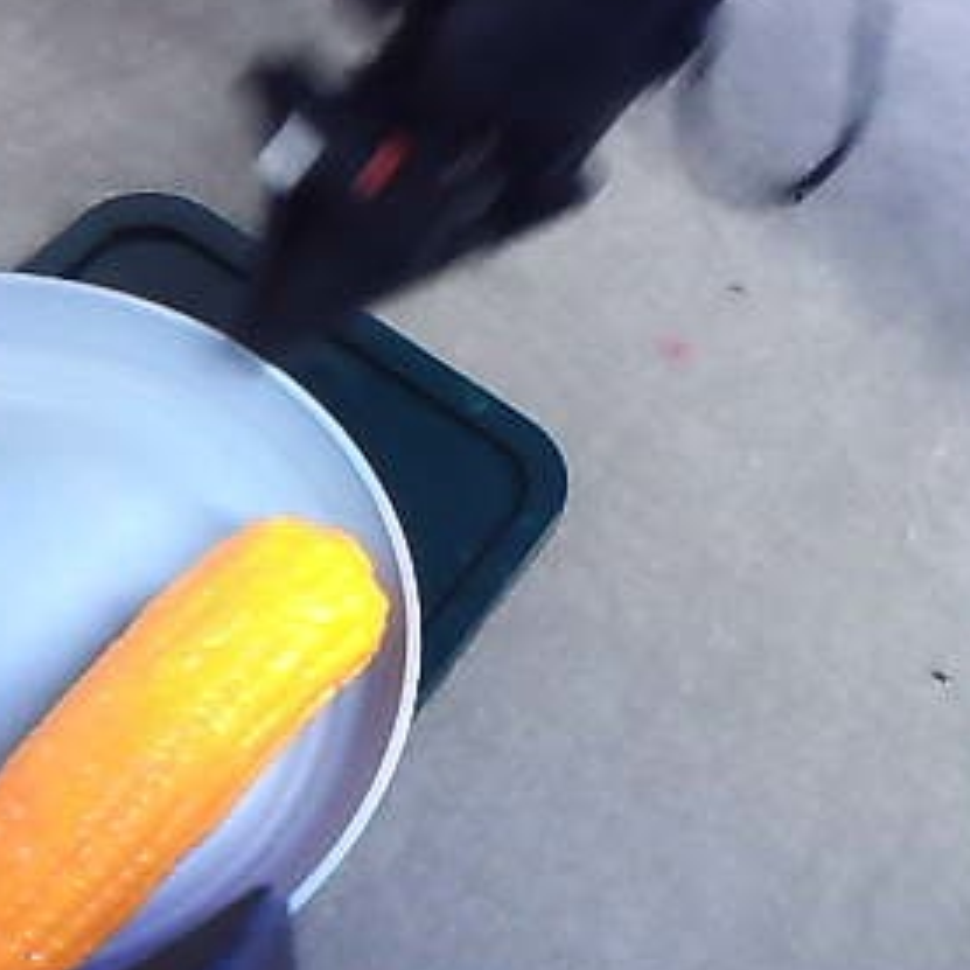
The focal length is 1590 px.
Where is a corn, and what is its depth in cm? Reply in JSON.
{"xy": [159, 758], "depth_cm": 36.1}
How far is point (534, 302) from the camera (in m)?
0.52
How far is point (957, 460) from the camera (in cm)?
53.3
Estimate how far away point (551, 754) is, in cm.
43.8
